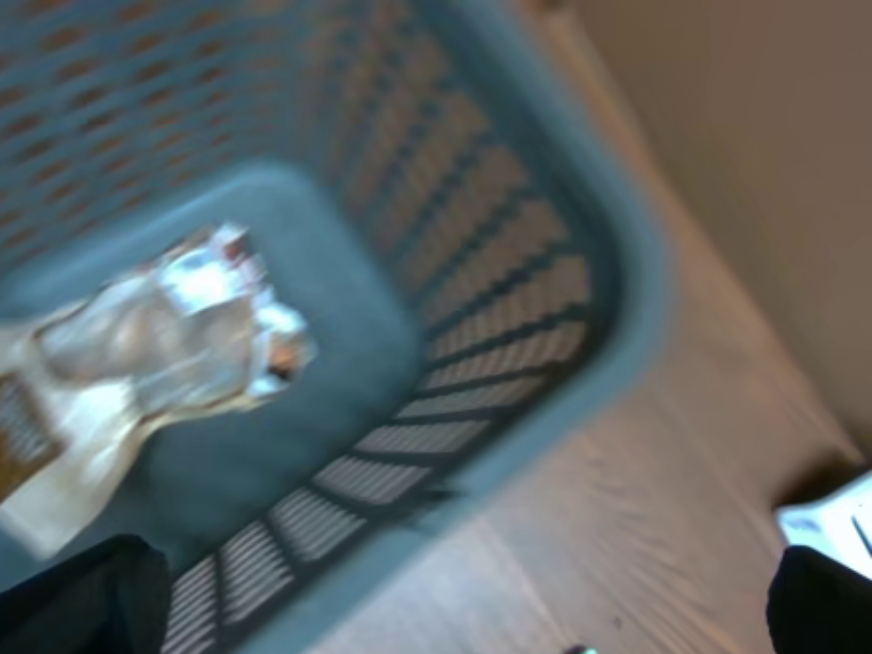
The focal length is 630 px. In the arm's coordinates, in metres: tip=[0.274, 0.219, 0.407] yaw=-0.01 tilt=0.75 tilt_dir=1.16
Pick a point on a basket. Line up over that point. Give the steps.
Basket: at (74, 127)
Where the gripper would land: (278, 512)
Gap right in the image ~ -0.124 m
Gap up in the image ~ 0.197 m
Image right, in the arm's axes = (cos(yaw), sin(yaw)) = (cos(-0.01), sin(-0.01)) = (1.000, -0.010)
Image up, in the arm's axes = (-sin(yaw), cos(yaw)) = (0.010, 1.000)
Move = gap right * image right + gap up * image up = -0.124 * (1.000, -0.010) + 0.197 * (0.010, 1.000) = (-0.122, 0.198) m
Target = tip + move = (0.274, 0.219) + (-0.122, 0.198) = (0.152, 0.417) m
Distance to move = sqrt((-0.122)**2 + 0.198**2) = 0.233 m
Lined up before the move (within 0.02 m)? 0.233 >= 0.02, so no
